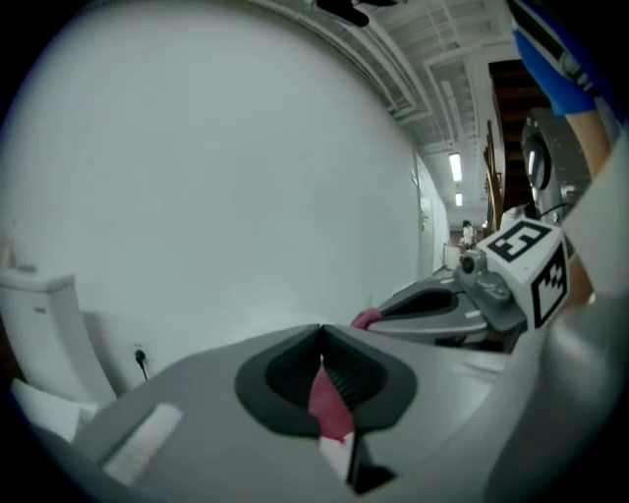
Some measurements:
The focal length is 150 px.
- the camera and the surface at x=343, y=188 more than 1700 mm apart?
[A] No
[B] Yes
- [A]
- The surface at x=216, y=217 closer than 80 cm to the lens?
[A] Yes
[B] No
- [A]
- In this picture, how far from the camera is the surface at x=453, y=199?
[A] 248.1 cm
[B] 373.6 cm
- [B]
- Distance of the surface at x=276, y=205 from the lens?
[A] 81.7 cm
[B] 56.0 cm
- [B]
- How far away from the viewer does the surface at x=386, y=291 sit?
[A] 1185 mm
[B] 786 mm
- [A]
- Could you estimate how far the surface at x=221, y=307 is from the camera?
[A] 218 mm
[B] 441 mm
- [B]
